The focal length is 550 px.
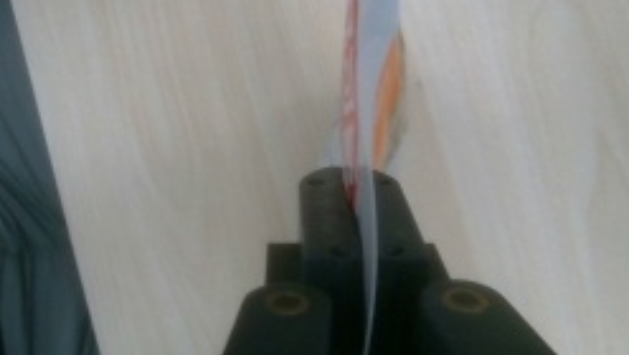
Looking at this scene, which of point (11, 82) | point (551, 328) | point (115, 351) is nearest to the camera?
point (551, 328)

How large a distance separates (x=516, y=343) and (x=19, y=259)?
335 millimetres

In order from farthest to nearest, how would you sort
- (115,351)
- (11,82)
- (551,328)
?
1. (11,82)
2. (115,351)
3. (551,328)

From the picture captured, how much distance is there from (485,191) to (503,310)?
19.4cm

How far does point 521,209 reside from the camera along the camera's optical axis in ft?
0.839

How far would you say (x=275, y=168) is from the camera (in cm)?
26.8

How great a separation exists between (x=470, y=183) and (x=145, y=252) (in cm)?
16.1

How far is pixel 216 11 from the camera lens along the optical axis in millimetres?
273

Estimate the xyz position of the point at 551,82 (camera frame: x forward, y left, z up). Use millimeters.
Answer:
(256, -108, 44)

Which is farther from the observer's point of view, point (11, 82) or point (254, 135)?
point (11, 82)

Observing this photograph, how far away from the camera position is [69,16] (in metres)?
0.277

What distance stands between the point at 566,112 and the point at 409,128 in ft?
0.233

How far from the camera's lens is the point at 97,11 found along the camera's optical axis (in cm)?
27.7

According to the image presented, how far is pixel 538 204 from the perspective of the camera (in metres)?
0.255

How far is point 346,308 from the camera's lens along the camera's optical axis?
82 mm

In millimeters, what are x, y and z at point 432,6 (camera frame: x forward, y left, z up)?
(263, -56, 81)

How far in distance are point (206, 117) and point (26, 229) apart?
16.4cm

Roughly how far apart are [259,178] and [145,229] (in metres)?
0.064

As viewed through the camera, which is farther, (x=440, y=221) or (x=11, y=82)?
(x=11, y=82)

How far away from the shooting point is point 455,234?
0.847ft

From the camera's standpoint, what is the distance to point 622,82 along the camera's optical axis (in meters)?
0.253

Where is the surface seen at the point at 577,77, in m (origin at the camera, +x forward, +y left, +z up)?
(0.255, -0.120, 0.046)

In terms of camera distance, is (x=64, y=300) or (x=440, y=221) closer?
(x=440, y=221)
